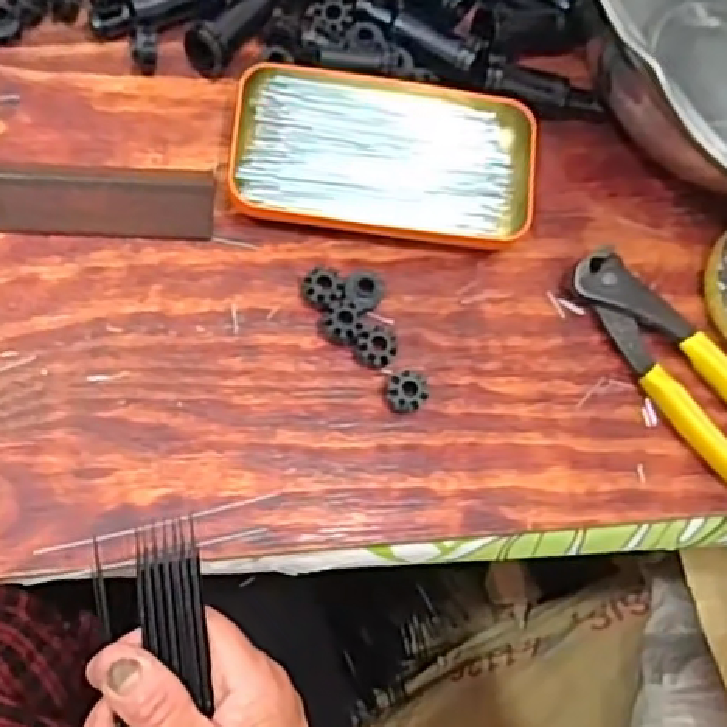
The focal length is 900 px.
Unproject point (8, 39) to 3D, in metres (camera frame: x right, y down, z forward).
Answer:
(-0.174, -0.155, 0.446)

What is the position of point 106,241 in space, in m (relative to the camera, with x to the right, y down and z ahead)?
(-0.123, -0.057, 0.427)

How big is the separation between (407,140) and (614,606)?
1.949ft

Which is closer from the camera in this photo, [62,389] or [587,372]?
[62,389]

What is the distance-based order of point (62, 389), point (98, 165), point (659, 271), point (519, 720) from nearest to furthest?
point (62, 389), point (98, 165), point (659, 271), point (519, 720)

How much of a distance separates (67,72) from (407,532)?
0.914ft

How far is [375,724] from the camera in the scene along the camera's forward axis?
41.13 inches

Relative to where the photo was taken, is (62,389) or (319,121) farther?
(319,121)

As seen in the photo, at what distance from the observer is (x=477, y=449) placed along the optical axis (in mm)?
437

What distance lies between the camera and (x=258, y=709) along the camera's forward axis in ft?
1.062

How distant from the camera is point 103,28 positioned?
455mm

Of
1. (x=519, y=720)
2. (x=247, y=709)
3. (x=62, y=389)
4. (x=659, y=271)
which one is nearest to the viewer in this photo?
(x=247, y=709)

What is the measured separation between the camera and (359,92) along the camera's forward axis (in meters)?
0.475

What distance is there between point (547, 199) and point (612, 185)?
37 millimetres

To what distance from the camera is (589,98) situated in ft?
1.613

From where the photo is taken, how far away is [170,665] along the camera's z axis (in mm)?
333

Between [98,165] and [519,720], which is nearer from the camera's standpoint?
[98,165]

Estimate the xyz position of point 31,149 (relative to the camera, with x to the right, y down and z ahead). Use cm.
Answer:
(-16.1, -10.2, 43.7)

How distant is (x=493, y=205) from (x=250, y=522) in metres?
0.196

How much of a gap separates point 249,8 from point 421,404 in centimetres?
21.3

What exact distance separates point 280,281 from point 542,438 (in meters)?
0.146

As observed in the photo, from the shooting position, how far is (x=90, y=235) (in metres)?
0.424

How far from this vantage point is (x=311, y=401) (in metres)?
0.425
